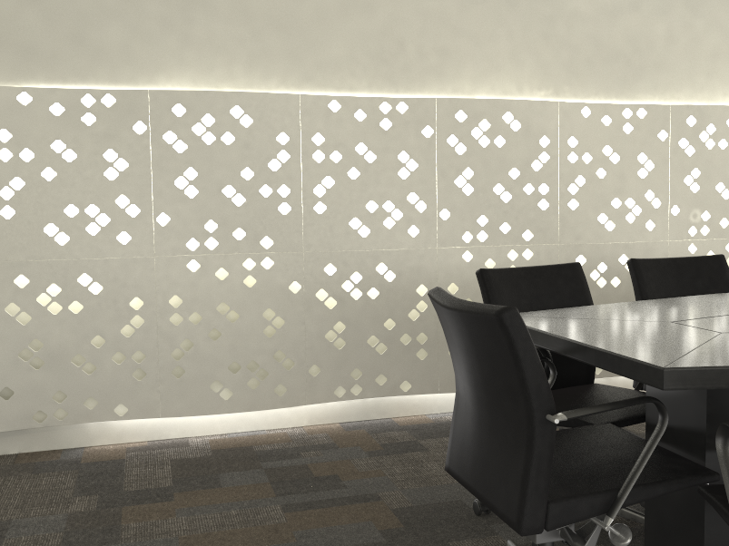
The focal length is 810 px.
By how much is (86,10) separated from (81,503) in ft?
6.03

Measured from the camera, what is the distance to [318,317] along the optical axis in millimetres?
3411

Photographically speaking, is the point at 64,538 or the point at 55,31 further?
the point at 55,31

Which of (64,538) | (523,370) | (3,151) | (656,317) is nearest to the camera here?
(523,370)

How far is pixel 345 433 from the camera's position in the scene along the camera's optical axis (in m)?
3.36

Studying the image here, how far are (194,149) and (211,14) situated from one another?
55cm

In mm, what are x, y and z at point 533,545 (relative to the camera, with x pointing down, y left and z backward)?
(734, -454, -2156)

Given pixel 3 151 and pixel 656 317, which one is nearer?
pixel 656 317

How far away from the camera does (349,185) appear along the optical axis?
3401 mm

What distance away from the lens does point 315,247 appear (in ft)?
11.1

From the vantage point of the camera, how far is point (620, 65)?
377 centimetres

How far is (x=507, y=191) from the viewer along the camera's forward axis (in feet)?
12.0

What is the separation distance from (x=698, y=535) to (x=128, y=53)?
263 centimetres

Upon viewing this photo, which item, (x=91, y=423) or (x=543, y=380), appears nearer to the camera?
(x=543, y=380)

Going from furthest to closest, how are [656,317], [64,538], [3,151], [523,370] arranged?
[3,151], [64,538], [656,317], [523,370]

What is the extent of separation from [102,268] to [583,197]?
212 cm

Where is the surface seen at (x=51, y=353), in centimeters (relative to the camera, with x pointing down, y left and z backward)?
(31, 120, -315)

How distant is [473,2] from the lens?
3.55 meters

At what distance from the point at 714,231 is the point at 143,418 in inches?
111

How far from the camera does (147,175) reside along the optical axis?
319 cm

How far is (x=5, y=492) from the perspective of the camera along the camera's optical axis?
2768 mm

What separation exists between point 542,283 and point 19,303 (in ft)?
6.42

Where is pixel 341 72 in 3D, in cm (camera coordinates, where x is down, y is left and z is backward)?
(-85, 10, -342)
